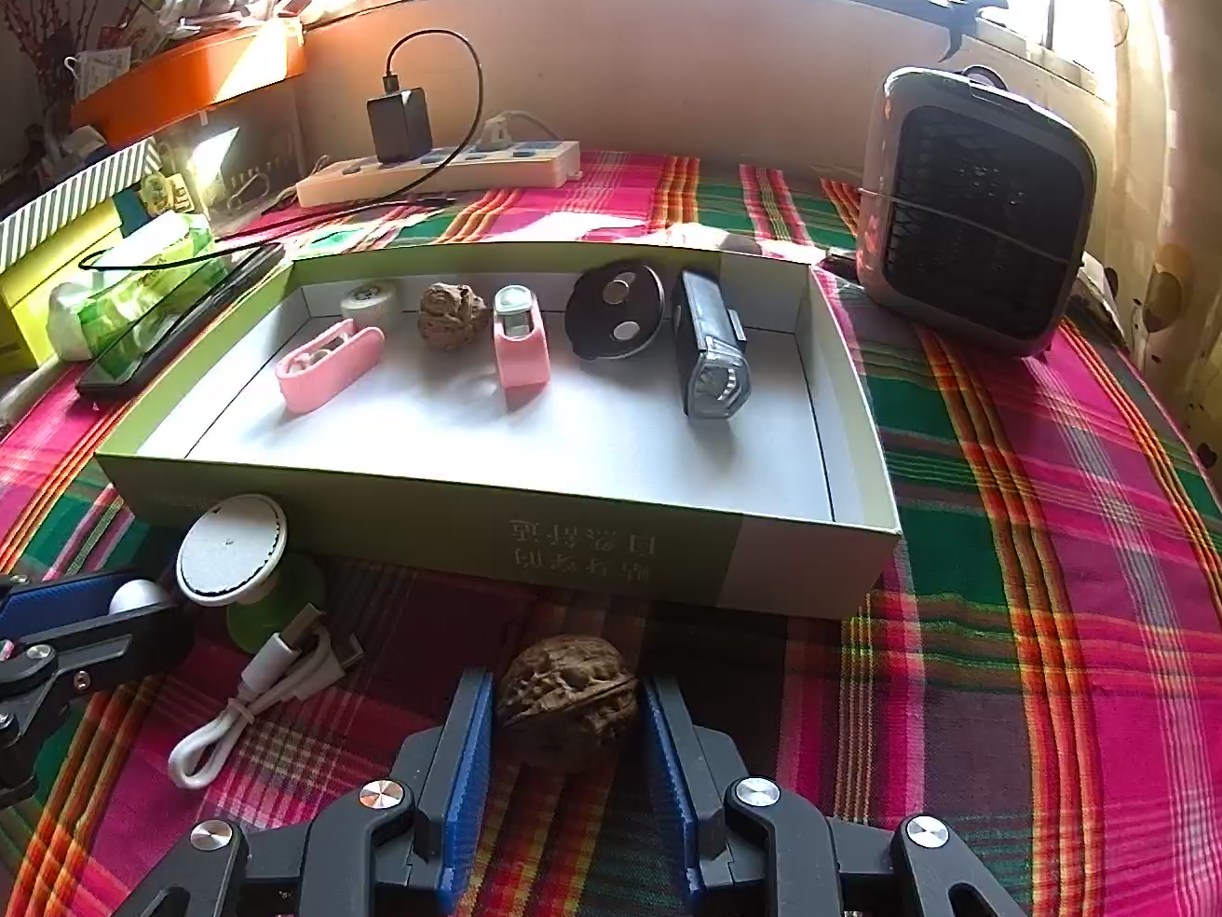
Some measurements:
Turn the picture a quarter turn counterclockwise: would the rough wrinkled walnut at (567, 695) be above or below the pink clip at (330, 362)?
Above
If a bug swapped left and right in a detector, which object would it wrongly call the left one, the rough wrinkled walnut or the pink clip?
The rough wrinkled walnut
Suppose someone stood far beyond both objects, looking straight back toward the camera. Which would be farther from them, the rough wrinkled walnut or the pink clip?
The rough wrinkled walnut
